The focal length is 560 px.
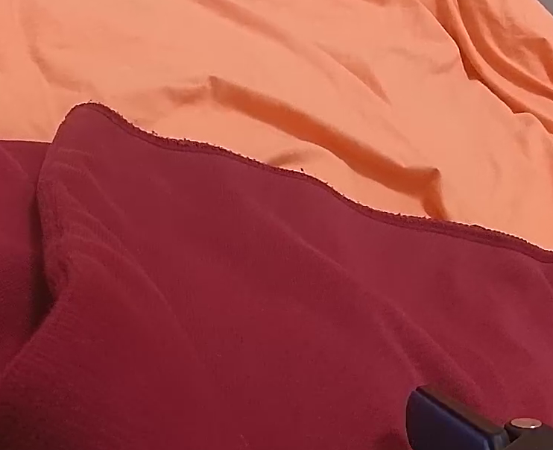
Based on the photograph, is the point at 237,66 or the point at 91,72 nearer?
the point at 91,72

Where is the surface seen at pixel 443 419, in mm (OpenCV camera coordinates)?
(40, 45, 122)

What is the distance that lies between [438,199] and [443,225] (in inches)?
1.58

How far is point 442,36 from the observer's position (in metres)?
0.768

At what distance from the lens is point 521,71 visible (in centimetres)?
78.5

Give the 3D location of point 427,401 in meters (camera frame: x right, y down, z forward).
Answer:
(0.038, 0.043, 0.131)

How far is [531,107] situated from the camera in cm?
76.1

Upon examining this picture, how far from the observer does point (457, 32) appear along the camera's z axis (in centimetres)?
79.1

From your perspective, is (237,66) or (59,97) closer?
(59,97)

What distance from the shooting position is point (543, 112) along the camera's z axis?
76.2 cm

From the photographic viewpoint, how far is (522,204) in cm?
49.2

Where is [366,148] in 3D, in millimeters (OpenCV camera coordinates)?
(62, -52, 379)

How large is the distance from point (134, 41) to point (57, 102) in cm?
9.9

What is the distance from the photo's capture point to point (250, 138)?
34.9 cm

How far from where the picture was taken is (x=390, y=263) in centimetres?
28.9

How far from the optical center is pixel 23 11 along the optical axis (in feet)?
1.187

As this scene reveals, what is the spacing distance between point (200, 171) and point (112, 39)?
18.6 cm

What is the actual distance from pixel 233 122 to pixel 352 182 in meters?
0.087

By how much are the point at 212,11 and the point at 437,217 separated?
0.912ft

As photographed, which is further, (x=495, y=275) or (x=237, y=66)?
(x=237, y=66)

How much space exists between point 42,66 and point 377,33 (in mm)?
446
